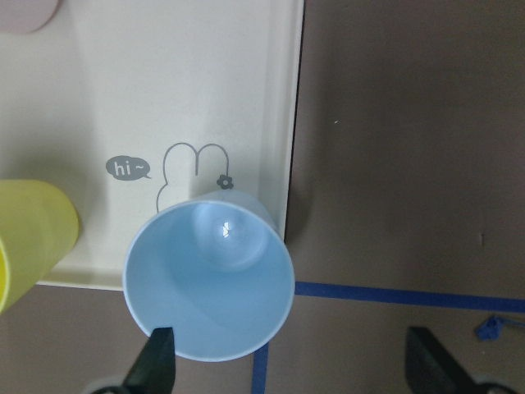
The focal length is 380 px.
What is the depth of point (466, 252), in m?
0.251
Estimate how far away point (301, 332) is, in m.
0.266
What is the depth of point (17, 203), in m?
0.193
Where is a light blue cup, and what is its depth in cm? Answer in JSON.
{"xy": [208, 271], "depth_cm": 24.0}
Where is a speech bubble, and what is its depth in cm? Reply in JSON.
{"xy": [125, 167], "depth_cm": 24.4}
